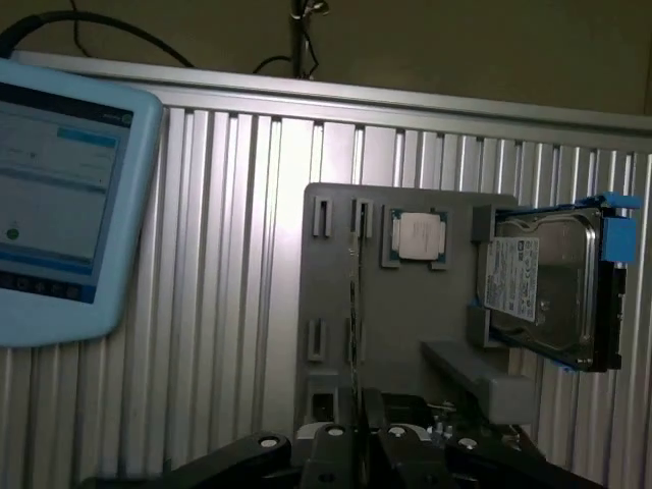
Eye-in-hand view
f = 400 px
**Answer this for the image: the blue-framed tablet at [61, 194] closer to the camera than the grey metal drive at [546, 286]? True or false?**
False.

